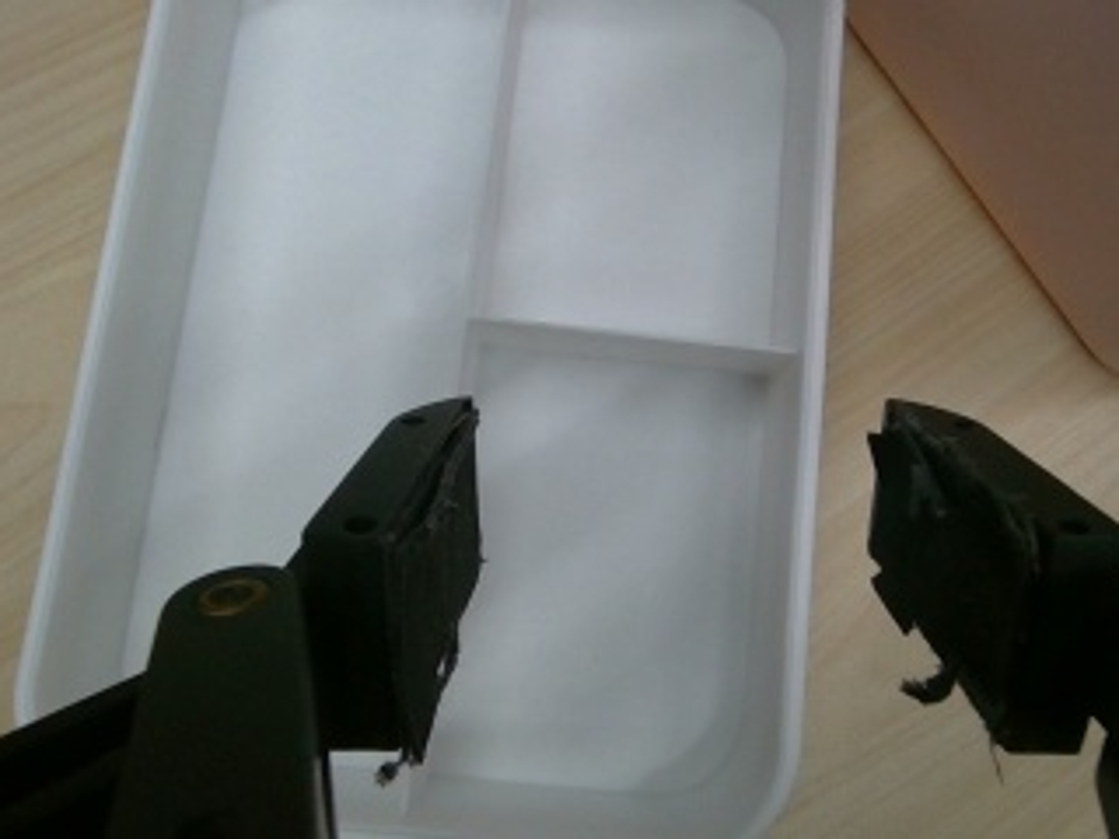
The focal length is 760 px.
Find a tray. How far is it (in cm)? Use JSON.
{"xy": [309, 263], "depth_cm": 19.1}
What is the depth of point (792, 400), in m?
0.170
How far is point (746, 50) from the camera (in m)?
0.204
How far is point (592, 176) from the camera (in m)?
0.197
